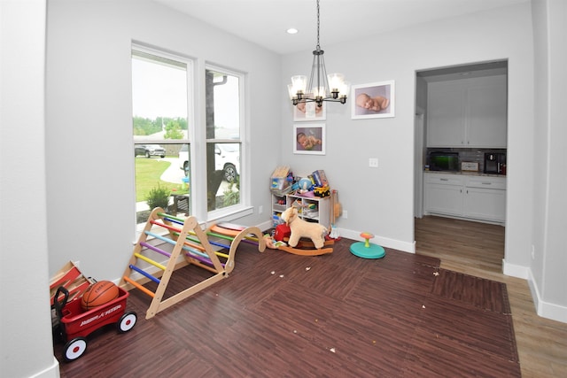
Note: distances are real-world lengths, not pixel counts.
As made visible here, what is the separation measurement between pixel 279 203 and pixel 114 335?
115 inches

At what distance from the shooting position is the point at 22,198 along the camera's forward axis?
1.55 m

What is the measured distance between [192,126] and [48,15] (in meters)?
1.53

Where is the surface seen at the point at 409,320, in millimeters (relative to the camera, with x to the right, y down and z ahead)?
(998, 1043, 2363)

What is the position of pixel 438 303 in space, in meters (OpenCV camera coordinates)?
(1.36, 1.00, 2.62)

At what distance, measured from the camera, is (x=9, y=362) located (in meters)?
1.55

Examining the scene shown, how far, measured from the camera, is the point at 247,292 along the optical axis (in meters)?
2.81

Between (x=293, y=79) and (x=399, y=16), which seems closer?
(x=293, y=79)

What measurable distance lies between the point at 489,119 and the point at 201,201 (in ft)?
16.8

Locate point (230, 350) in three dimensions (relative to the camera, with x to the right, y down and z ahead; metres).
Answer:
(-0.36, 1.10, 2.04)

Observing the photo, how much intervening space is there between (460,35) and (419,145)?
248cm

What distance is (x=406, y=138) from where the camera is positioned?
3732mm

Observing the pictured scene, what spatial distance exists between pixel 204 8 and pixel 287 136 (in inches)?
84.5

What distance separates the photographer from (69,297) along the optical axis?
2.13 metres

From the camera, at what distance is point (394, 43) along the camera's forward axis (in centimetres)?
372

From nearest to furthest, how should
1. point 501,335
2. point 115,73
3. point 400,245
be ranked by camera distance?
point 501,335, point 115,73, point 400,245

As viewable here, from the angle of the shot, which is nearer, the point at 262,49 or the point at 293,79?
the point at 293,79

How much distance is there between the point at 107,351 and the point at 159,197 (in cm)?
161

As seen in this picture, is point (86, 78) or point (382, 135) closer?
point (86, 78)

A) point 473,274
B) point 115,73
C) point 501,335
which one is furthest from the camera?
point 473,274

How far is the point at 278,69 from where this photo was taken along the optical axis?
4668mm

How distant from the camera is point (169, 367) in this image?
6.17 ft

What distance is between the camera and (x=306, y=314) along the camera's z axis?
8.04 feet
